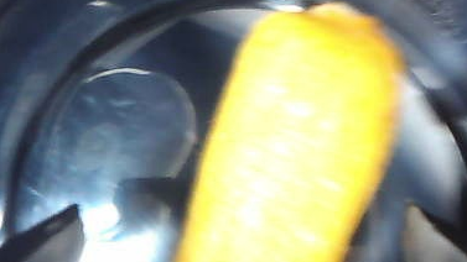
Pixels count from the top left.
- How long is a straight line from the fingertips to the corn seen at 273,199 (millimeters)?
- Right now, the corn seen at 273,199 is 28 millimeters from the gripper tips.
